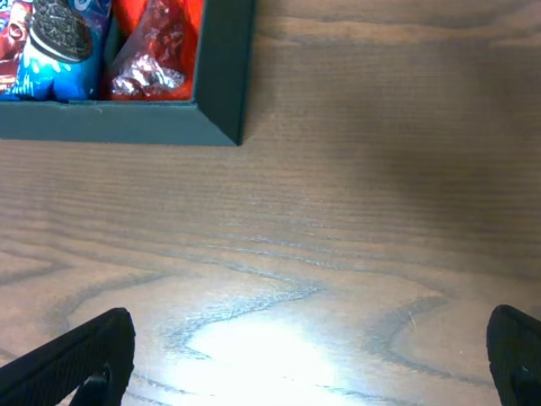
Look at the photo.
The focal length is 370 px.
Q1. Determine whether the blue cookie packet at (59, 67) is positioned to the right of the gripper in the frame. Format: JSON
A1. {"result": false}

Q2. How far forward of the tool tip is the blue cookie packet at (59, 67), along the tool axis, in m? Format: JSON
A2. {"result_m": 0.159}

